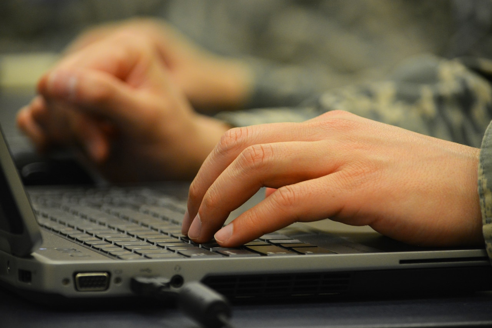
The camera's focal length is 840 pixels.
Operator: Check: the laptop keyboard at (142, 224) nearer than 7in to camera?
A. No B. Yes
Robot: A. No
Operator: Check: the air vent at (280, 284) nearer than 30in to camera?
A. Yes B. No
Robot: A. Yes
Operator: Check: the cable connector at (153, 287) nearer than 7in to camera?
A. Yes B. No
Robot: B. No
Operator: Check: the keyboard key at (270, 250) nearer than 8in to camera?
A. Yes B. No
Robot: B. No
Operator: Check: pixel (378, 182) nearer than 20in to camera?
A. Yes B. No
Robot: A. Yes
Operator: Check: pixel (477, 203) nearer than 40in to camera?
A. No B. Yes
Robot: B. Yes
